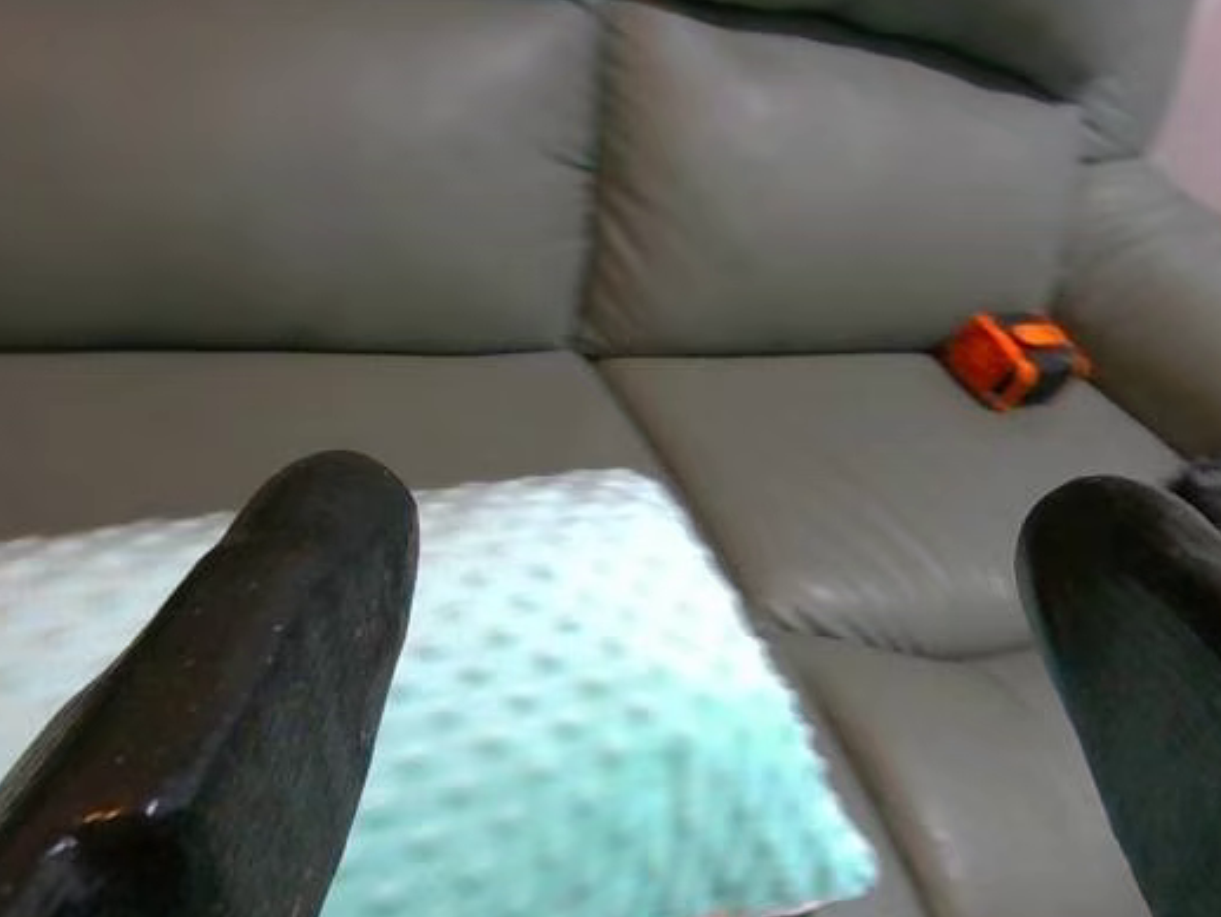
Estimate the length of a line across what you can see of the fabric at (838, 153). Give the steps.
Physical span: about 28.8 cm
Edges: (820, 350), (850, 35)
Span in pixels = sqrt((850 - 820)^2 + (350 - 35)^2) = 316 px
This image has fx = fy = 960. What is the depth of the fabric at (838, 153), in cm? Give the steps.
Distance from the camera = focal length * physical span / span in pixels = 960 * 28.8 / 316 = 87.5 cm
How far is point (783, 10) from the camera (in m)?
0.84
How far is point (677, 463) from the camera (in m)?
0.78
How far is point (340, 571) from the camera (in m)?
0.08
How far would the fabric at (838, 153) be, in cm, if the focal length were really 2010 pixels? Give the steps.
Distance from the camera = focal length * physical span / span in pixels = 2010 * 28.8 / 316 = 183.2 cm
